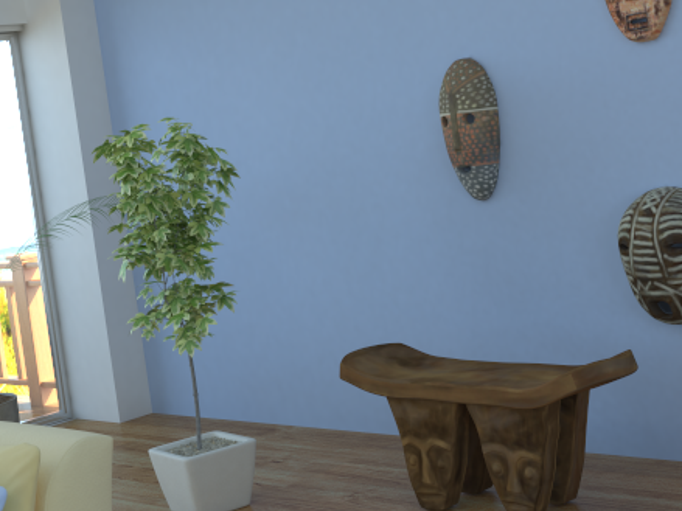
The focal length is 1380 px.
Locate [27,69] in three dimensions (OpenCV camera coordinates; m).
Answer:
(-1.57, -0.93, 6.81)

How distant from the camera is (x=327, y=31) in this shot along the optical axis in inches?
221

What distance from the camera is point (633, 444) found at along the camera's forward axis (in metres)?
4.93

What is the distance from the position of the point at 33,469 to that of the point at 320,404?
112 inches

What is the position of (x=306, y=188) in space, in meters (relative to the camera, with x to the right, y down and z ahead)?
(-0.15, -0.28, 5.85)

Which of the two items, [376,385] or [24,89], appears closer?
[376,385]

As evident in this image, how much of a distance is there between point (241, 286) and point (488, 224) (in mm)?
1474

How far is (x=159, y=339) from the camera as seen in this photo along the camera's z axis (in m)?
6.74

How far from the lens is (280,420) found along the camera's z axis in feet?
20.4

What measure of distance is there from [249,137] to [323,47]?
63cm

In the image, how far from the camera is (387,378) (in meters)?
4.63

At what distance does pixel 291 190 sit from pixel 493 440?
1.87m

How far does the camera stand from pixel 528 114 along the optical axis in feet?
16.3

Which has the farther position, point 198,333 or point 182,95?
point 182,95

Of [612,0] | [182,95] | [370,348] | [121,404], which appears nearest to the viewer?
[612,0]

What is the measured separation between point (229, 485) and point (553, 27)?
1.98m

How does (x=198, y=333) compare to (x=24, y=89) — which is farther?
(x=24, y=89)

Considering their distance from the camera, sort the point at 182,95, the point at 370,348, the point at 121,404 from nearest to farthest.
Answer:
the point at 370,348 < the point at 182,95 < the point at 121,404

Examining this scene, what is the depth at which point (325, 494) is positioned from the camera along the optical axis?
4.98 metres

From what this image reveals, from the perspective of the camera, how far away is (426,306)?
18.0ft

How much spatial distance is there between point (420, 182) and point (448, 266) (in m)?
0.34

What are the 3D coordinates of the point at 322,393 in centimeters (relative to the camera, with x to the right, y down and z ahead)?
(-8, 59, 599)

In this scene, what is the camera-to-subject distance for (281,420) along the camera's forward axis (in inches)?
244
